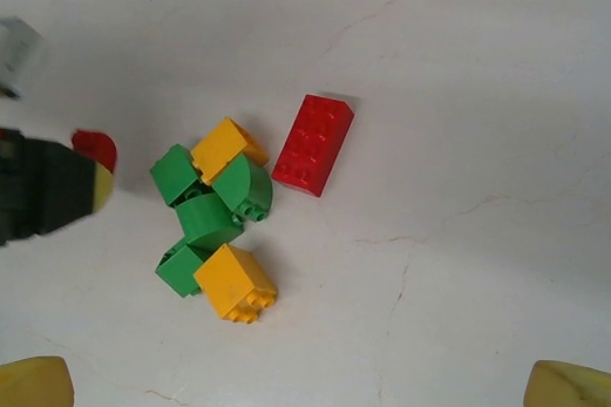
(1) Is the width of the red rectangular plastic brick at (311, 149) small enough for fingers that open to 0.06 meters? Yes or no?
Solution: yes
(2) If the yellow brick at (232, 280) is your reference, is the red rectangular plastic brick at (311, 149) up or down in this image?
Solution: up
